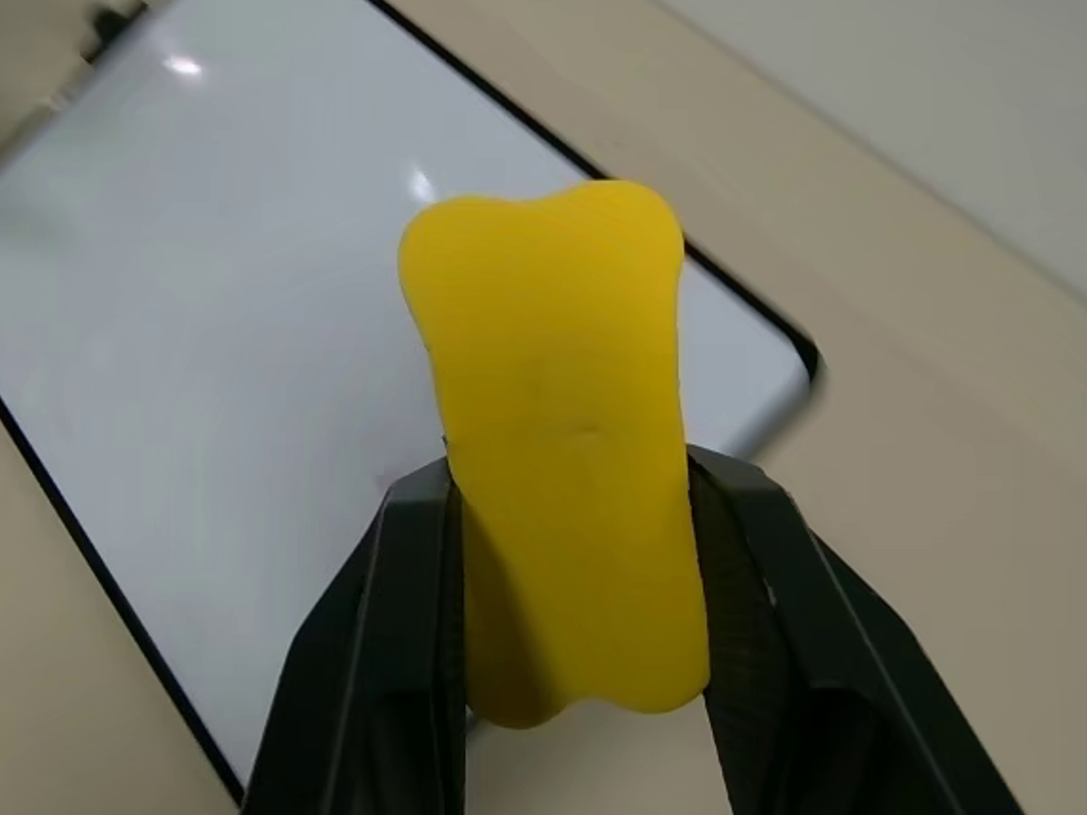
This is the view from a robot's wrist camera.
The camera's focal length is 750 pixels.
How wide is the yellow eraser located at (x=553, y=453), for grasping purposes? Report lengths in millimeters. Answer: 27mm
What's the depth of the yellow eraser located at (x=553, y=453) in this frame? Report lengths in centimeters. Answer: 8.6cm
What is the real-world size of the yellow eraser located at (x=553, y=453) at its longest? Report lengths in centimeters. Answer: 5.9cm
